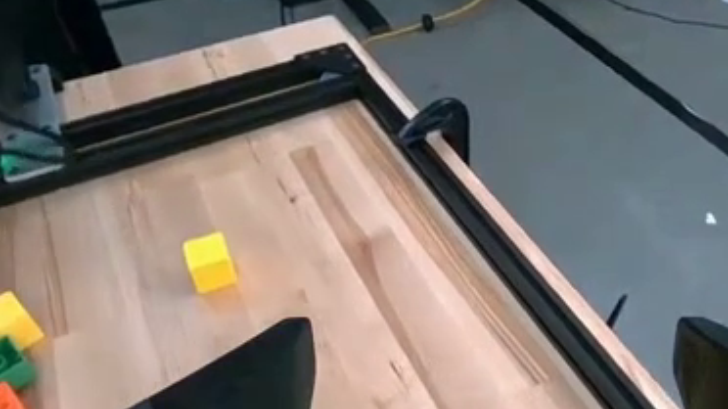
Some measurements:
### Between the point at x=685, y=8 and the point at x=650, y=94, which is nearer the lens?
the point at x=650, y=94

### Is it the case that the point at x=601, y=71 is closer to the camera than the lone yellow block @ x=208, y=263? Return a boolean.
false

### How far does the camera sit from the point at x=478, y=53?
2.36 m

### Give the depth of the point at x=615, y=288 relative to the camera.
1.51 m

